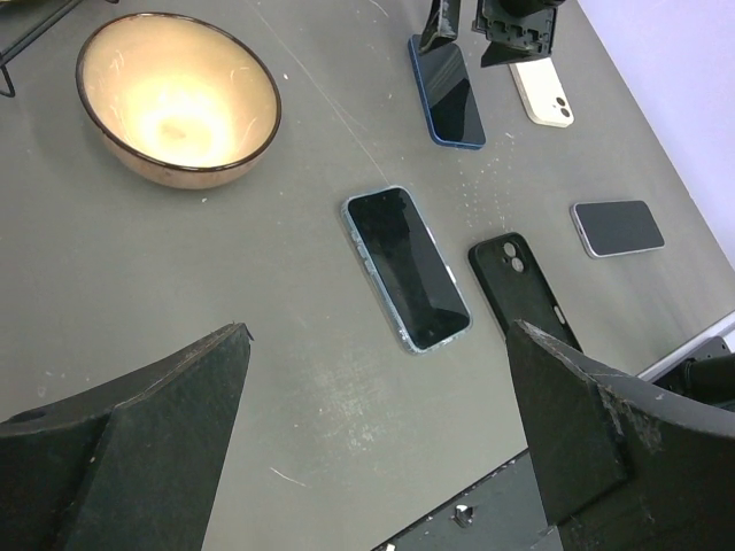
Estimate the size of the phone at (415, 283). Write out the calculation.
Real size: about 14.9 cm
Endpoints: (370, 193), (445, 343)
Size in the image = sqrt((445 - 370)^2 + (343 - 193)^2) = 168 px
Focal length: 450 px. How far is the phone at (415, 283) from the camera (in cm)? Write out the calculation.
Depth = focal length * real size / size in the image = 450 * 14.9 / 168 = 39.9 cm
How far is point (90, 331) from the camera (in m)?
0.29
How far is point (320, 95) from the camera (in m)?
0.44
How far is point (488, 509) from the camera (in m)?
0.36
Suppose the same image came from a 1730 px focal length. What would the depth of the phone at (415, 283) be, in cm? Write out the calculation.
Depth = focal length * real size / size in the image = 1730 * 14.9 / 168 = 153.4 cm
